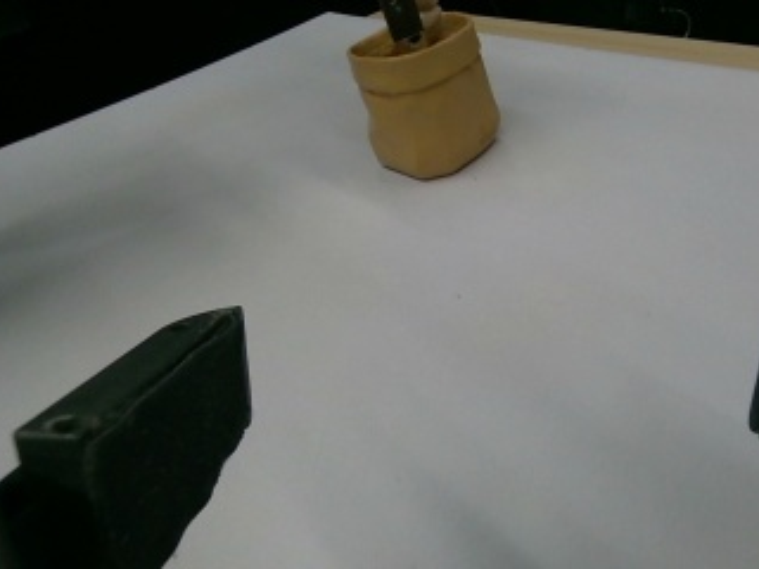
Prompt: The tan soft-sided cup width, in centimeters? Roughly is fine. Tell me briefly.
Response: Something like 7 cm.

